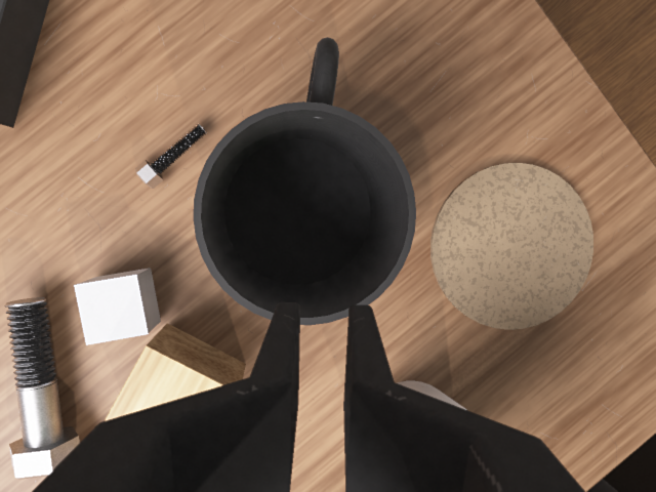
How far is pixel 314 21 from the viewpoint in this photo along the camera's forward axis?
307mm

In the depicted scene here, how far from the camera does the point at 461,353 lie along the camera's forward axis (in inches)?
12.94

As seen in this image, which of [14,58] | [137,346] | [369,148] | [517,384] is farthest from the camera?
[517,384]

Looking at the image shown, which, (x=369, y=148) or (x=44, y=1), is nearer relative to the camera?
(x=369, y=148)

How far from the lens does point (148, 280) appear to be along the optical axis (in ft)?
0.980

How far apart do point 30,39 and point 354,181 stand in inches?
7.29

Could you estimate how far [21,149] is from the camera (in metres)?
0.298

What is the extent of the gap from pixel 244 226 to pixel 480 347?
157mm

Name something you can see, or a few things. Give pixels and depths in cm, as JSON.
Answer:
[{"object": "block", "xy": [174, 371], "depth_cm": 26.4}, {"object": "coaster", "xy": [511, 246], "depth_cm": 32.2}, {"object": "mug", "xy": [305, 206], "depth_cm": 31.0}, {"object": "bolt", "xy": [167, 158], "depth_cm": 29.6}]

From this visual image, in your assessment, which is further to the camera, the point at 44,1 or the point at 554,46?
the point at 554,46

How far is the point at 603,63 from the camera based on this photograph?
107.7 centimetres

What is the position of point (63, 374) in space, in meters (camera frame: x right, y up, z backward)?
(-0.148, -0.072, -0.309)

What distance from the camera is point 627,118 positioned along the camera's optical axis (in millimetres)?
1090

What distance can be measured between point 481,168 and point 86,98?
8.82 inches

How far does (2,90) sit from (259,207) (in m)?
0.140

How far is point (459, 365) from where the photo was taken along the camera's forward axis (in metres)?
0.329

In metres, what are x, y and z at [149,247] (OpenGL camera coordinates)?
(-0.100, -0.001, -0.308)

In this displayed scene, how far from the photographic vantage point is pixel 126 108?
11.86 inches
